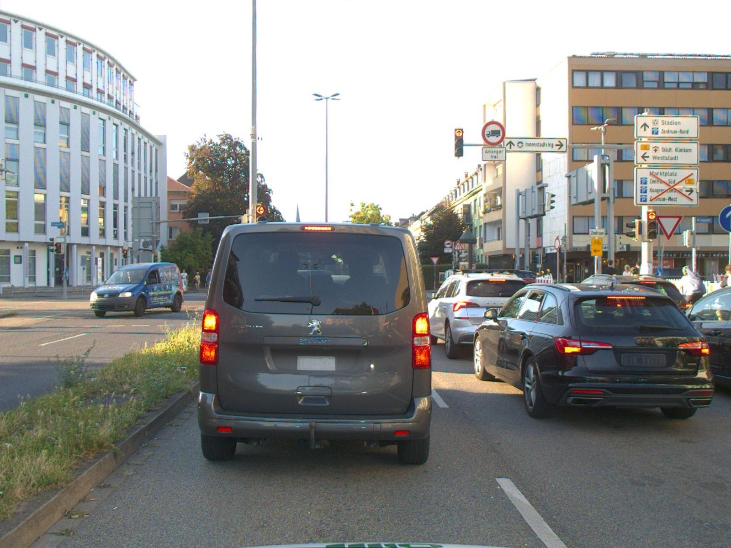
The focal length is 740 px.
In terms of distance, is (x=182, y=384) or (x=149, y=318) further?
(x=149, y=318)

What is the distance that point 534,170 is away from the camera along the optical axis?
67.6 metres

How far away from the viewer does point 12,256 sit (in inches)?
2343

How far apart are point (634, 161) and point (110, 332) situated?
15930mm

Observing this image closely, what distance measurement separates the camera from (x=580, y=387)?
7331 mm

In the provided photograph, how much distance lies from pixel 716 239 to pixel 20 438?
63854mm

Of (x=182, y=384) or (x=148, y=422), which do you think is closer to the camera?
(x=148, y=422)

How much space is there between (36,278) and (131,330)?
46623 millimetres

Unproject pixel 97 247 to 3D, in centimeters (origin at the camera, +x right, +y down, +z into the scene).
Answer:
(-2512, -236, 6842)

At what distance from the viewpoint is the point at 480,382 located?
10.7m

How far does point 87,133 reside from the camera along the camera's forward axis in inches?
2546

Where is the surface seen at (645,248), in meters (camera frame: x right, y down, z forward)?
(22.75, -2.00, 60.58)

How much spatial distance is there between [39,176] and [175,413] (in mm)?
58636

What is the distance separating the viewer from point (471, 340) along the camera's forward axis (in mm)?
13297

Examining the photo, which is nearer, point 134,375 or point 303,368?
point 303,368

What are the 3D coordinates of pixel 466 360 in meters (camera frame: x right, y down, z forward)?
(1.80, 1.47, 13.18)

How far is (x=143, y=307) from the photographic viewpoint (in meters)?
25.5

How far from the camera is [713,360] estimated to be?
7457 mm

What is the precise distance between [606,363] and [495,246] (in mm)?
63354

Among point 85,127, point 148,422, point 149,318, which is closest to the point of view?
point 148,422

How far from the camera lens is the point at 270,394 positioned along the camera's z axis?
5.48 meters

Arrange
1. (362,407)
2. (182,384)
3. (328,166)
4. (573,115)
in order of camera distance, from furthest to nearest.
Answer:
1. (573,115)
2. (328,166)
3. (182,384)
4. (362,407)

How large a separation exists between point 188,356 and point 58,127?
57906mm
